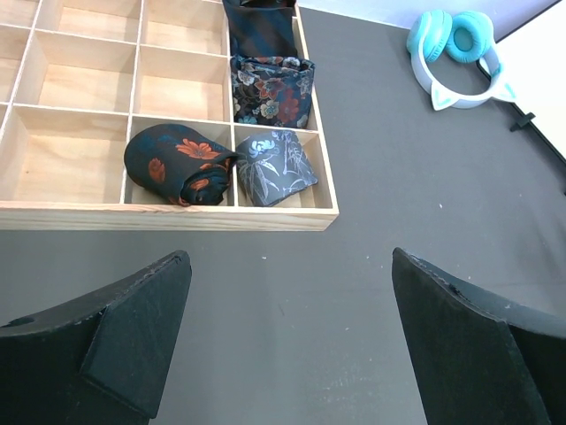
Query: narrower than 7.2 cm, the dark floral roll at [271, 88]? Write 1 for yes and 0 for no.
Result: 0
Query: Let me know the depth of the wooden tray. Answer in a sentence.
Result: That's 42.6 cm.
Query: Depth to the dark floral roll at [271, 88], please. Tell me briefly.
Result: Depth: 39.6 cm.
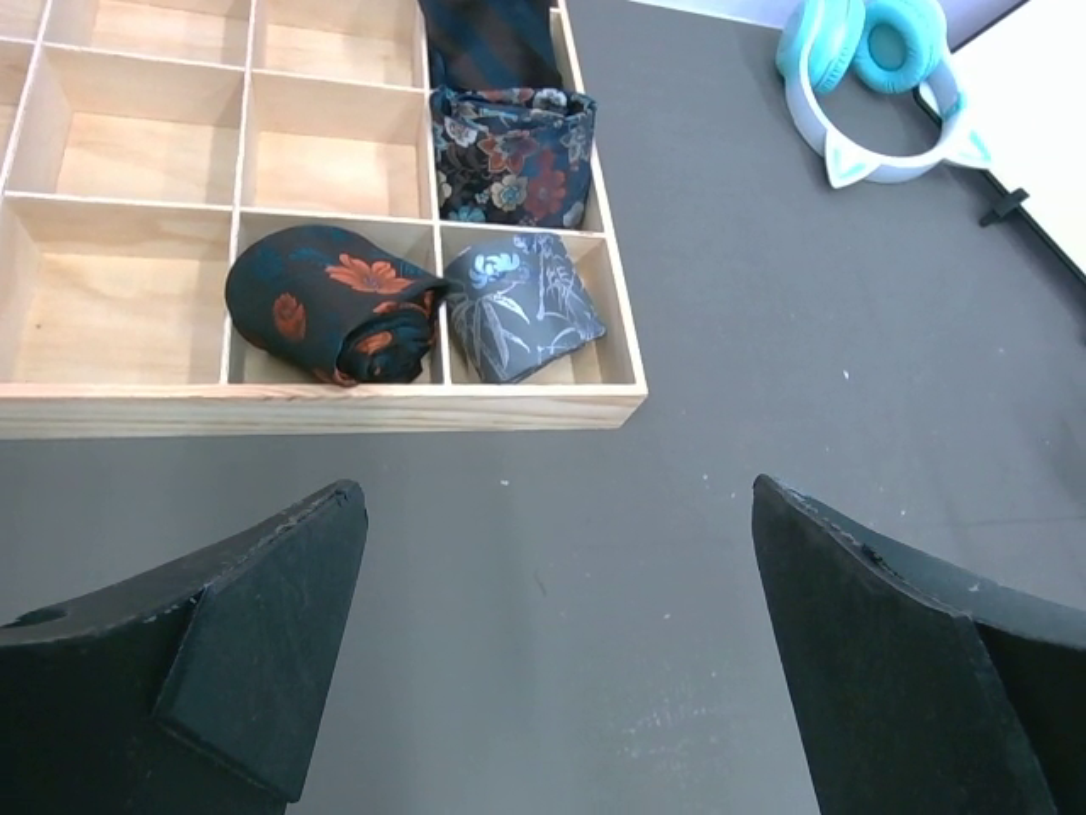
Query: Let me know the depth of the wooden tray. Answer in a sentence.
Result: That's 41.7 cm.
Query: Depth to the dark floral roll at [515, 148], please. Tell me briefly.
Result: Depth: 38.7 cm.
